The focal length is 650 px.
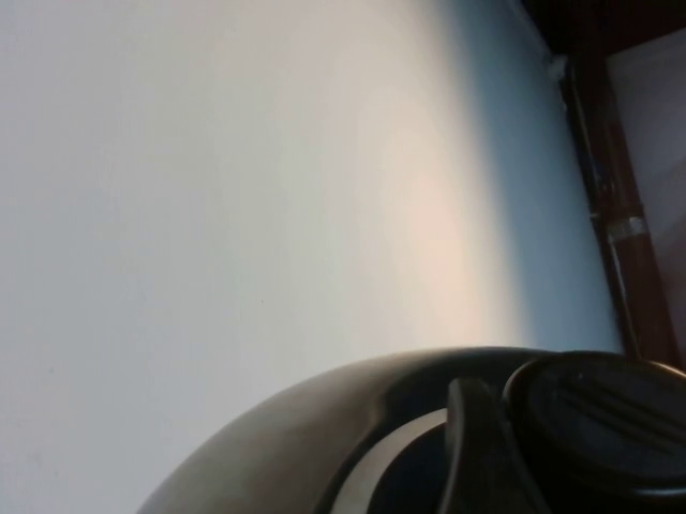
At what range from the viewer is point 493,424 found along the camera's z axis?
0.303 feet

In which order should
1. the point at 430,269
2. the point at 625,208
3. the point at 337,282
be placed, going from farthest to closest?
1. the point at 625,208
2. the point at 430,269
3. the point at 337,282

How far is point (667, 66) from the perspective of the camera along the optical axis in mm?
1172

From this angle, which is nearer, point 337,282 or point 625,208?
point 337,282

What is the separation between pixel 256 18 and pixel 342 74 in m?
0.091

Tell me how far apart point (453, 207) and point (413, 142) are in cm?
8.1

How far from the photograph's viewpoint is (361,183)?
434 mm

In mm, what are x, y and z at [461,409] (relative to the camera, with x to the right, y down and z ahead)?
(19, 22, 99)

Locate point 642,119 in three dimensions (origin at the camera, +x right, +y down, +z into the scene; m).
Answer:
(0.554, -0.268, 1.192)

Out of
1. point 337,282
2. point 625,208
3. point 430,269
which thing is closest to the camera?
point 337,282

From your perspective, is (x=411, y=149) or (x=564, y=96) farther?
(x=564, y=96)

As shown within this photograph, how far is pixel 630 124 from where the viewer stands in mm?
1202

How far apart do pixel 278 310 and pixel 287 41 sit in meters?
0.168

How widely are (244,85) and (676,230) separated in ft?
3.434

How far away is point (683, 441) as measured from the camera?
0.096 m

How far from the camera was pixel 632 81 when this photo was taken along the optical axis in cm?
120.1

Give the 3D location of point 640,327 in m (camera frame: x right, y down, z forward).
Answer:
(0.526, 0.108, 1.139)

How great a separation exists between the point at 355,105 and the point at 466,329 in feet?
0.702

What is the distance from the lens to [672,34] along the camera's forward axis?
1170 millimetres

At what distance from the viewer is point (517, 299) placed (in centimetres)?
68.2

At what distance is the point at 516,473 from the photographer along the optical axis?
0.081 metres

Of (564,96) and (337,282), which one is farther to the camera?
(564,96)

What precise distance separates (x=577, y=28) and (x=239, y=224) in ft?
3.487
